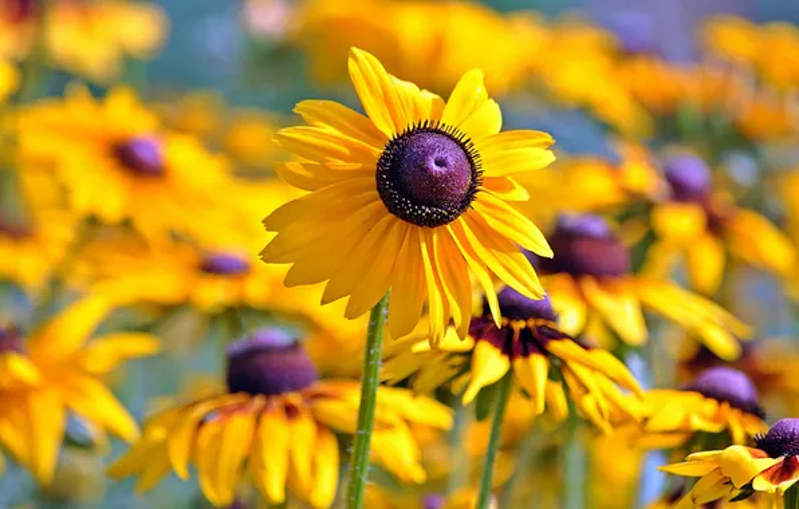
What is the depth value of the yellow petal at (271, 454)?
0.435 meters
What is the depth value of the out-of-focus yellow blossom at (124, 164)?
0.598 meters
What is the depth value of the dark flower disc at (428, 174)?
0.382 meters
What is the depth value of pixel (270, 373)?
0.465 meters
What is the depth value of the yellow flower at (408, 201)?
0.385 meters
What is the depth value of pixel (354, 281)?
0.375 meters
